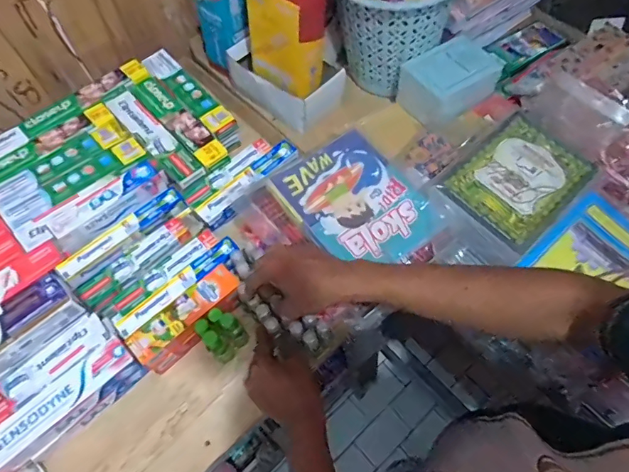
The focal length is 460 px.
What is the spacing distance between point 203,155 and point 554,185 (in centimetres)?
53.1

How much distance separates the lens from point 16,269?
670 mm

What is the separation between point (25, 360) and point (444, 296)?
0.518 meters

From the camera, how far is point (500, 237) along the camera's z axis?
59.0 centimetres

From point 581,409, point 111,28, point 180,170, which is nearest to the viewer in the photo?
point 581,409

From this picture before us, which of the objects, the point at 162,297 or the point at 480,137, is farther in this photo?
the point at 480,137

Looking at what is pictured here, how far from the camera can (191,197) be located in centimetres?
74.1

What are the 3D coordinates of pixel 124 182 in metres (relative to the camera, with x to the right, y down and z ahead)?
(-0.272, -0.077, 0.690)

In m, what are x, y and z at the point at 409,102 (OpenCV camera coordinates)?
(0.171, -0.242, 0.824)

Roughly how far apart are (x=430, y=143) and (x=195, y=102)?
1.329 ft

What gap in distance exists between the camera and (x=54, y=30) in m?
0.790

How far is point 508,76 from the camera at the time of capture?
33.60 inches

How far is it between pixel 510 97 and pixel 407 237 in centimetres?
44.2

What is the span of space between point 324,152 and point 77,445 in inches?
20.85

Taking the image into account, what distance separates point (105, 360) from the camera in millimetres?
608

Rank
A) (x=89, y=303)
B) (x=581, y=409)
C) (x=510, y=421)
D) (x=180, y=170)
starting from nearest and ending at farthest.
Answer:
(x=510, y=421)
(x=581, y=409)
(x=89, y=303)
(x=180, y=170)

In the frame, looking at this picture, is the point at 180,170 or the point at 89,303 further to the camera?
the point at 180,170

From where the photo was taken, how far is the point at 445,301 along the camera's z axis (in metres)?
0.476

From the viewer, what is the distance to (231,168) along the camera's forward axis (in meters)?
0.764

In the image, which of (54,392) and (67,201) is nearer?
(54,392)

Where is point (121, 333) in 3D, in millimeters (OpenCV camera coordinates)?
(-249, 126, 624)

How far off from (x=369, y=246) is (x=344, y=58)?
470 millimetres

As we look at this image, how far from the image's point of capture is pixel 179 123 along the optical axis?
788 mm
